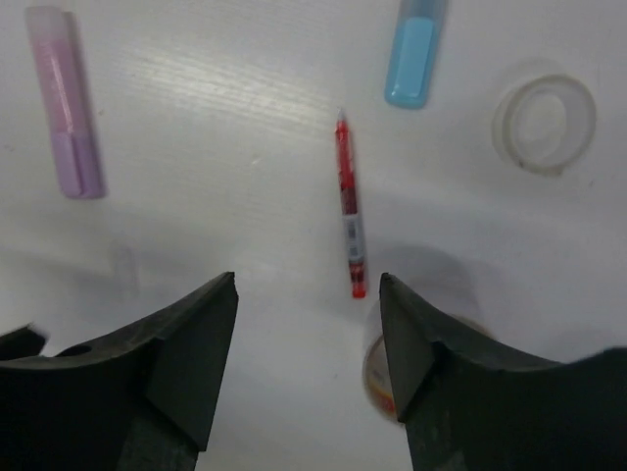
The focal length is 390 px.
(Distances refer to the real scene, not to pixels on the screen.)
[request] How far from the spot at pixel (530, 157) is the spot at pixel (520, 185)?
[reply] 2.1 centimeters.
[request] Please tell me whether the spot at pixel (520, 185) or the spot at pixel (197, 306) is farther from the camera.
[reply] The spot at pixel (520, 185).
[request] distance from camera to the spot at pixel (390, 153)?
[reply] 23.8 centimeters.
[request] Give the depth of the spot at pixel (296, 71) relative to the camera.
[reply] 23.1 centimeters.
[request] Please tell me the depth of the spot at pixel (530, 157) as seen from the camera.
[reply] 22.0 centimeters.
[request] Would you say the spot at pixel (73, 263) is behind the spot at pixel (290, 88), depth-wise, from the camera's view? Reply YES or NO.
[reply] YES.
